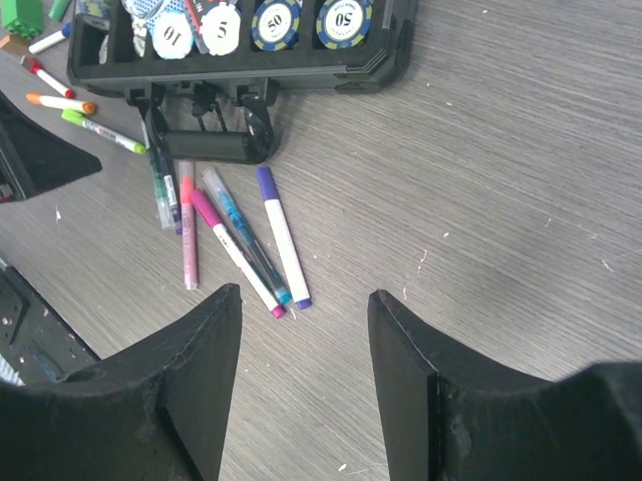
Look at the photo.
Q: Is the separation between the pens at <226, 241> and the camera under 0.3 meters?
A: nope
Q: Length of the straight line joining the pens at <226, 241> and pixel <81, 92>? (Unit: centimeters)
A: Just about 27.9 centimeters.
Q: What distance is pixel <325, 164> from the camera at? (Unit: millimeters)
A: The depth is 345 millimeters.
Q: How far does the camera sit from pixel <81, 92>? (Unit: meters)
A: Somewhere near 0.488 meters.
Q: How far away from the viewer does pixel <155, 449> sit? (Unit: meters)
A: I'd estimate 0.067 meters.
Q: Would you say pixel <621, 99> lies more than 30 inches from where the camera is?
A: nope
